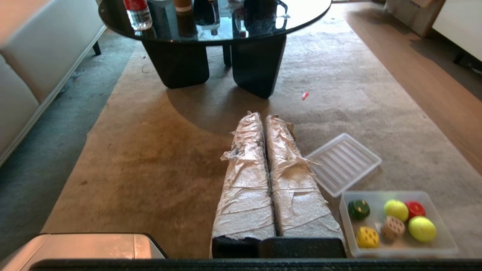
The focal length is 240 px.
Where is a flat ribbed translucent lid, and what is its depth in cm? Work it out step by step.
Pixel: (344, 163)
Opposite edges: (327, 142), (357, 181)
Span in pixels = √((357 - 327)² + (181 - 142)²) = 49 px
Actual span ≈ 20.1 cm
Distance from the camera = focal length × actual span / span in pixels = 240 × 20.1 / 49 = 98.4 cm
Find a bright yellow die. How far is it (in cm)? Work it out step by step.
Pixel: (367, 237)
Opposite edges: (368, 226), (368, 248)
Span in pixels = 248 - 226 = 22 px
Actual span ≈ 6.1 cm
Distance from the camera = focal length × actual span / span in pixels = 240 × 6.1 / 22 = 66.5 cm
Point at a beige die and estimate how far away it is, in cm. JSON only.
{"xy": [393, 227], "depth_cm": 73.0}
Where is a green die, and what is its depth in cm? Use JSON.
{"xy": [358, 209], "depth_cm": 77.3}
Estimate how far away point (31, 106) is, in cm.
94.4
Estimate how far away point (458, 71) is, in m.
1.381
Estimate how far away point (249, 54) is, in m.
1.107
